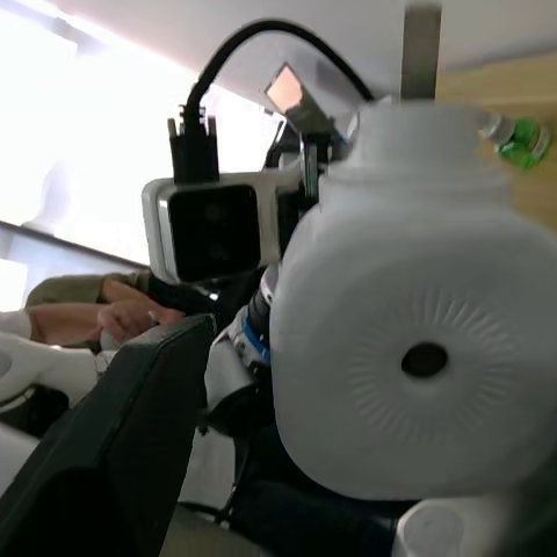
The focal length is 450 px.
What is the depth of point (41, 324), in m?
0.91
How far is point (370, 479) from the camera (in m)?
0.09
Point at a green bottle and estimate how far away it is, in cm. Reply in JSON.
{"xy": [521, 139], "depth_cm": 41.7}
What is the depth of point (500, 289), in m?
0.08
